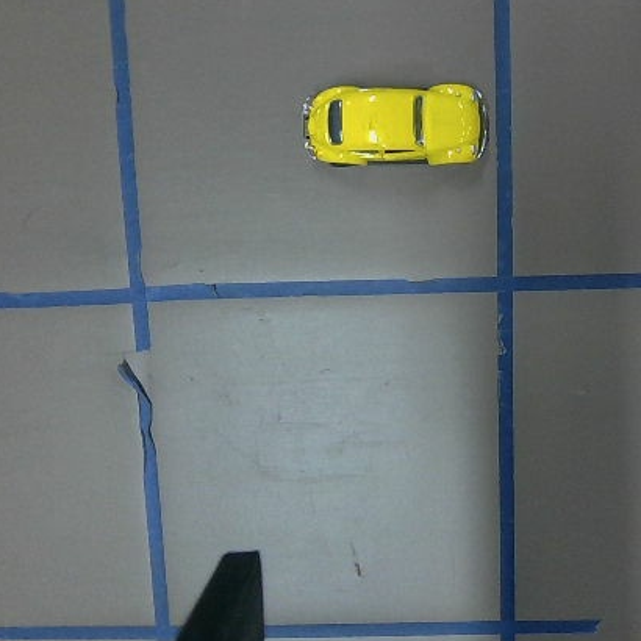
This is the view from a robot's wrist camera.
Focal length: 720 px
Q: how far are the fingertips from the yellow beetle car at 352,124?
0.321 m
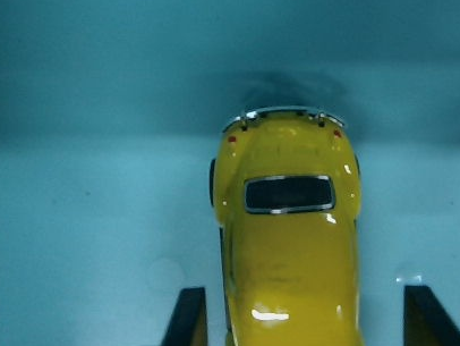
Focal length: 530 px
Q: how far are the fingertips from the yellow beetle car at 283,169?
0.045 m
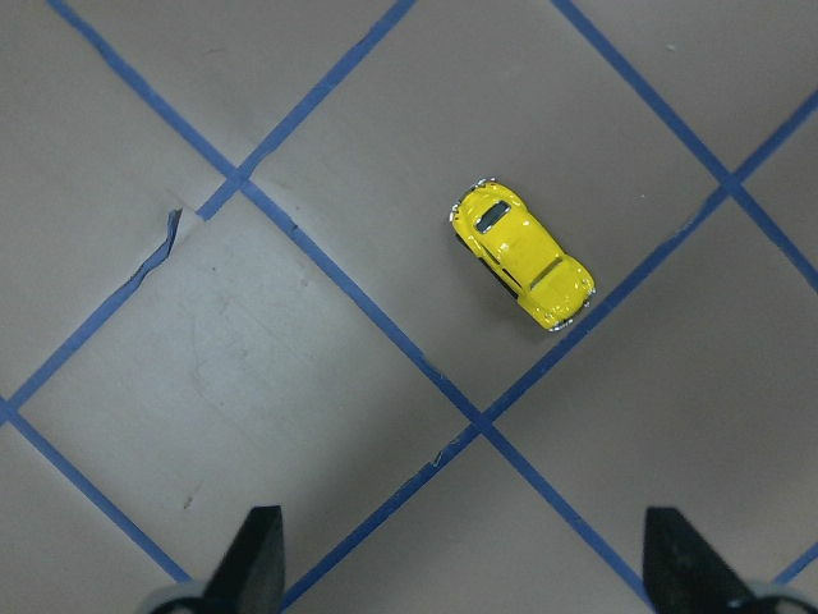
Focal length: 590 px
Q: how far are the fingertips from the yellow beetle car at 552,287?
0.250 m
